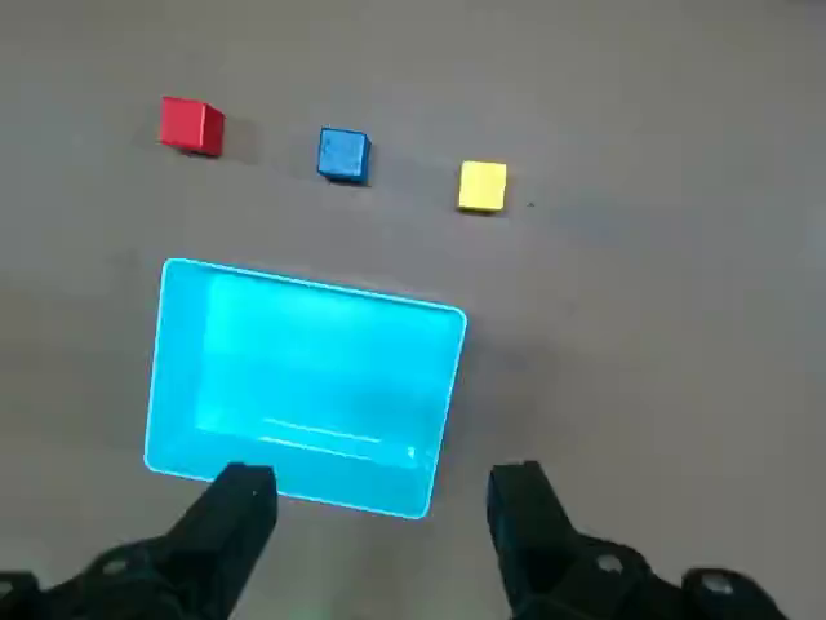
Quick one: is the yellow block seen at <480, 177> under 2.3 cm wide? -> No
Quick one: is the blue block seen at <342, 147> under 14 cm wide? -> Yes
